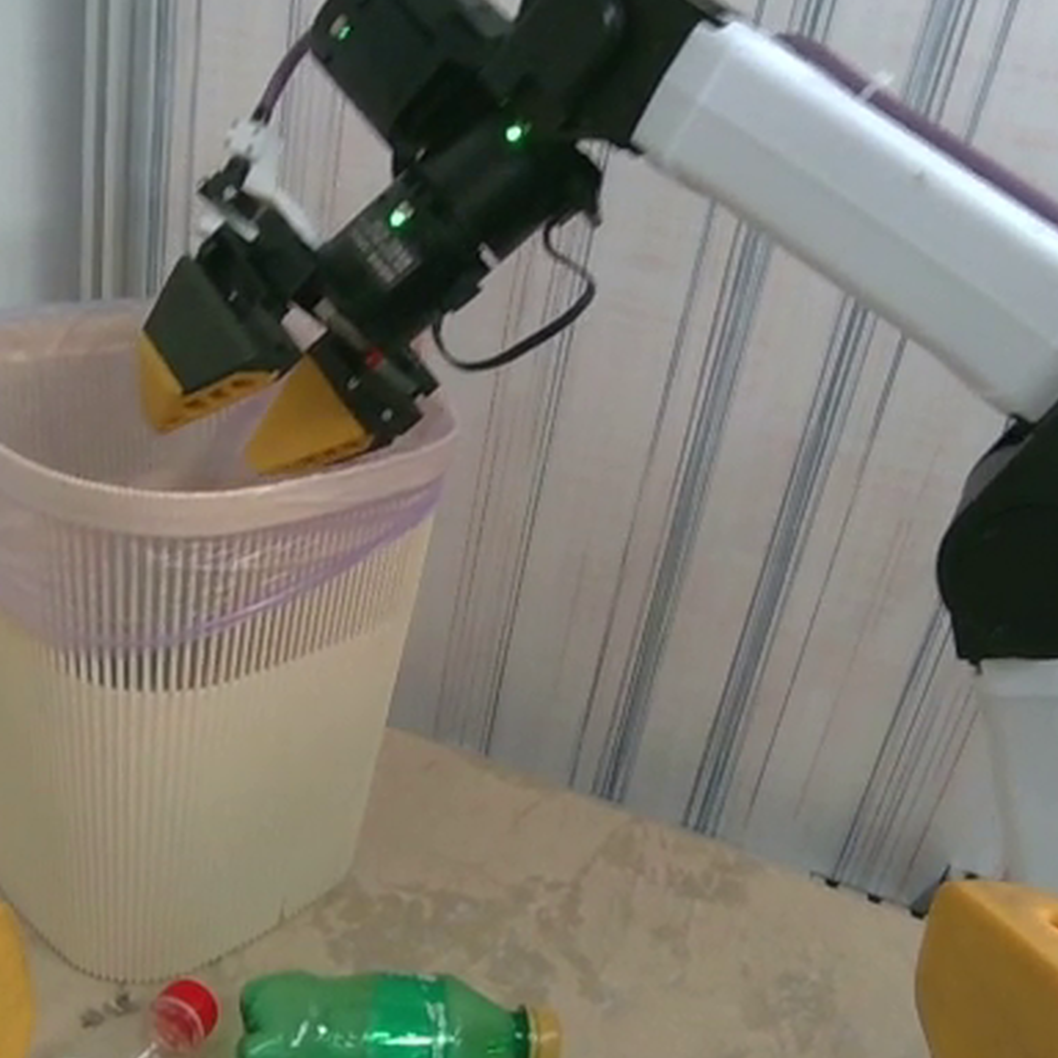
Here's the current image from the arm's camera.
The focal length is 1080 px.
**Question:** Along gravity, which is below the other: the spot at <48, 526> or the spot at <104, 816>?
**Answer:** the spot at <104, 816>

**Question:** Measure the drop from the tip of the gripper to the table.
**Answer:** 0.408 m

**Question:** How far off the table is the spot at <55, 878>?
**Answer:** 0.060 m

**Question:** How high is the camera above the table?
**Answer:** 0.478 m

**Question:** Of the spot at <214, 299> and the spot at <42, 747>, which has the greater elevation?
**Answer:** the spot at <214, 299>

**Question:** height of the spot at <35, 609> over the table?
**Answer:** 0.225 m

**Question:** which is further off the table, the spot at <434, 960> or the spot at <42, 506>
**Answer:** the spot at <42, 506>

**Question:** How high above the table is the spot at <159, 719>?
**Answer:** 0.180 m

